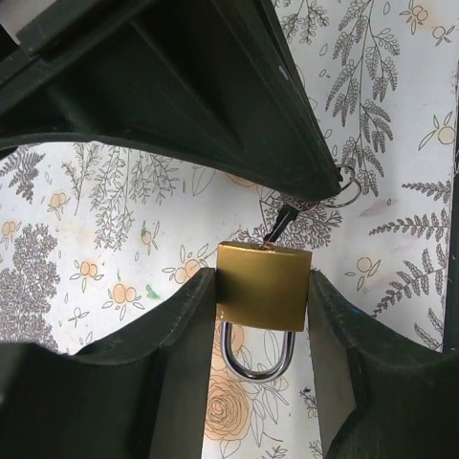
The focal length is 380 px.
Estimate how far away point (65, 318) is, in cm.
26.8
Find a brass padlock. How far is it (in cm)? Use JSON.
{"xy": [261, 277], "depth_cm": 14.2}
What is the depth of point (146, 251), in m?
0.243
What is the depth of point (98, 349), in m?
0.072
